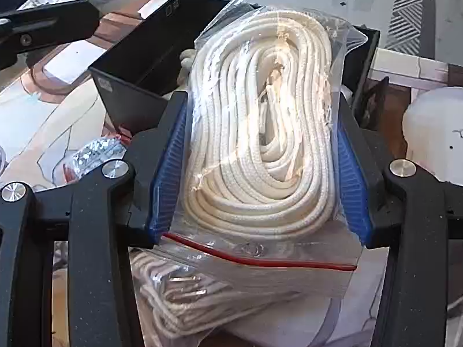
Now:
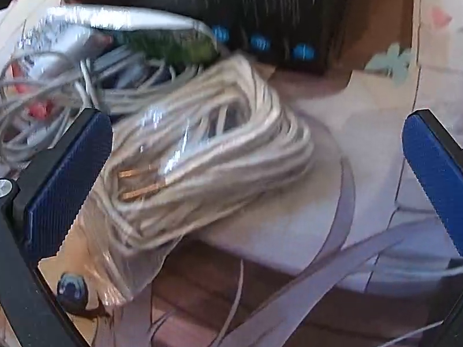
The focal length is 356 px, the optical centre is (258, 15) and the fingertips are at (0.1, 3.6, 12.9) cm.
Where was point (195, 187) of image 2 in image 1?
[228, 297]
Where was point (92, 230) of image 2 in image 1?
[143, 317]
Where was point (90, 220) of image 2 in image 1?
[147, 313]
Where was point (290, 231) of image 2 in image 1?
[291, 328]
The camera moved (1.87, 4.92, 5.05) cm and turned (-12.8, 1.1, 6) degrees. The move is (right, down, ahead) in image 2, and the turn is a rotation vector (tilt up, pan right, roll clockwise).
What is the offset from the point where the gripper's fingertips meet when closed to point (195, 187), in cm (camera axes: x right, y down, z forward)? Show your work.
Match in image 1: (228, 297)
Lens distortion: too large to triangulate
Estimated depth ≈ 12.0 cm
Right of the camera ≈ -2.3 cm
Down from the camera ≈ 6.4 cm
From the fingertips = (right, down, depth) - fingertips = (-2.3, 6.4, 12.0) - (0.1, 3.6, 12.9) = (-2.4, 2.8, -0.9) cm
Between the fingers? no
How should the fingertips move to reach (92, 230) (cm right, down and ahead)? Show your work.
Match in image 1: (143, 317)
Lens distortion: too large to triangulate
Estimated depth ≈ 11.4 cm
Right of the camera ≈ -6.8 cm
Down from the camera ≈ 8.8 cm
From the fingertips = (right, down, depth) - fingertips = (-6.8, 8.8, 11.4) - (0.1, 3.6, 12.9) = (-6.9, 5.2, -1.5) cm
Between the fingers? no
